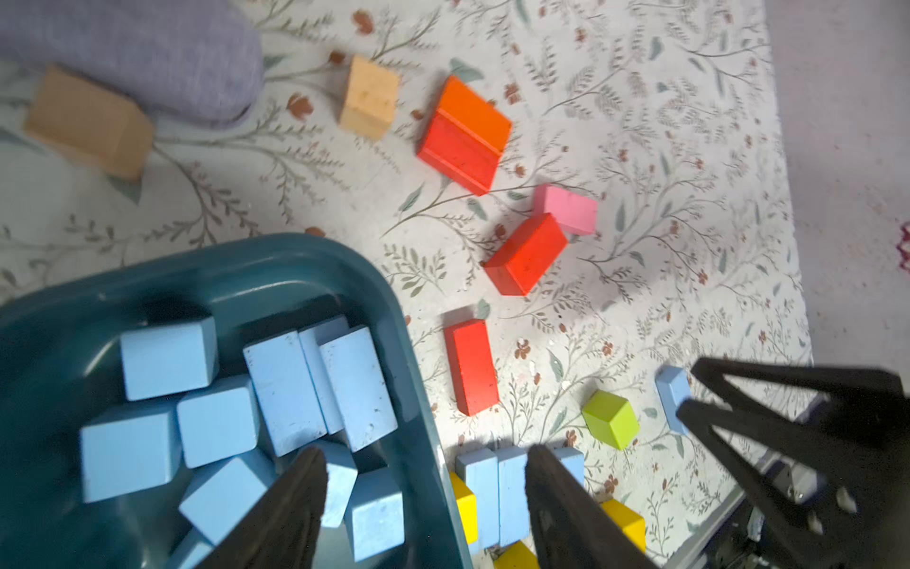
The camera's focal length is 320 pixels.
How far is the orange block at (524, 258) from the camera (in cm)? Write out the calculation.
Physical span: about 6.5 cm
Edge pixels: (497, 288), (557, 222)
Apparent span = sqrt((557 - 497)^2 + (288 - 222)^2) = 89 px
Depth = focal length * physical span / apparent span = 320 * 6.5 / 89 = 23.4 cm
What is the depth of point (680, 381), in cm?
32.6
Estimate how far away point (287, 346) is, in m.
0.172
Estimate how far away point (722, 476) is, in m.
0.375
